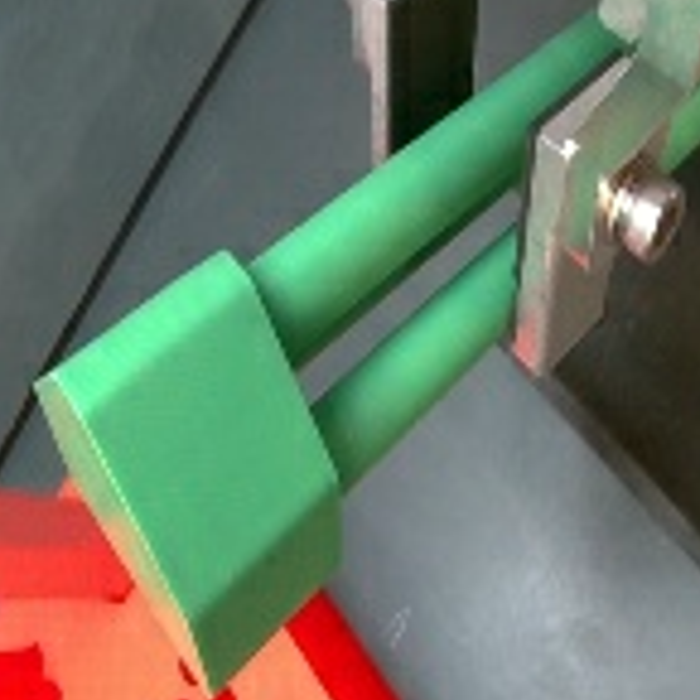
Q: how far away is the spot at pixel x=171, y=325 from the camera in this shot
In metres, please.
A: about 0.107 metres
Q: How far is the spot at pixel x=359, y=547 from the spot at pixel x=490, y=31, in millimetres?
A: about 189 millimetres
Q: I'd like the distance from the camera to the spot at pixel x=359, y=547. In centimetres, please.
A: about 34.4 centimetres
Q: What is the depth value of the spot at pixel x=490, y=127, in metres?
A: about 0.142 metres
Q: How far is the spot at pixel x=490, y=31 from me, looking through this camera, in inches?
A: about 13.9 inches
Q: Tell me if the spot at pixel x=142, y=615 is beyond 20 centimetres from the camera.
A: yes
